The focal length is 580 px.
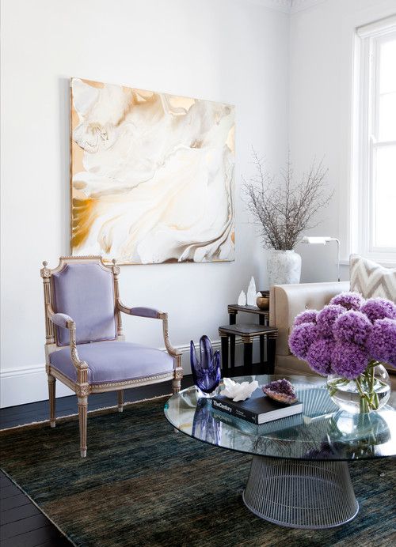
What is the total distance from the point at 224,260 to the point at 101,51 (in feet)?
6.16

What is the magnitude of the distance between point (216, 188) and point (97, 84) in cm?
127

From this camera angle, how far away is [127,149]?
425 cm

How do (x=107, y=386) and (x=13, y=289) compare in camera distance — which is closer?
(x=107, y=386)

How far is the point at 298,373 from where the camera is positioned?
3746mm

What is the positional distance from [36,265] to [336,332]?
2426 millimetres

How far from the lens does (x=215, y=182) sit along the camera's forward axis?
477 cm

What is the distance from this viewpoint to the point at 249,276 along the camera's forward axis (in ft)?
16.7

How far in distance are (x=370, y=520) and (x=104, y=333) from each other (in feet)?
6.24

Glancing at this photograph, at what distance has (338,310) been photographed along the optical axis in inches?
87.5

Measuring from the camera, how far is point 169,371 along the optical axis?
3.30 m

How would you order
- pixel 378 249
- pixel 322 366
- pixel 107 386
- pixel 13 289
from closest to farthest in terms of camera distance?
pixel 322 366 → pixel 107 386 → pixel 13 289 → pixel 378 249

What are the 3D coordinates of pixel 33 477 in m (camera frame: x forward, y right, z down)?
(2.76, -0.78, 0.97)

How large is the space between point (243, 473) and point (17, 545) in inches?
42.1

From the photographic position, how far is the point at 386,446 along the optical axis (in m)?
2.01

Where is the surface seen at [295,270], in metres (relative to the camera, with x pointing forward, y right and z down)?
(4.64, 0.77, -0.02)

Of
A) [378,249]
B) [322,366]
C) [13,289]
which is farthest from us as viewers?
[378,249]

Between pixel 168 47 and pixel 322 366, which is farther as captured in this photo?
pixel 168 47

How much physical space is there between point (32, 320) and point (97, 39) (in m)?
2.02

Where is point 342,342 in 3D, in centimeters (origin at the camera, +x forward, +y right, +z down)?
(211, 52, 25)

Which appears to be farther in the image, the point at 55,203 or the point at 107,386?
the point at 55,203

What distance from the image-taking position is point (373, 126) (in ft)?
15.4

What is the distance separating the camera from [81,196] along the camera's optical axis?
406 centimetres
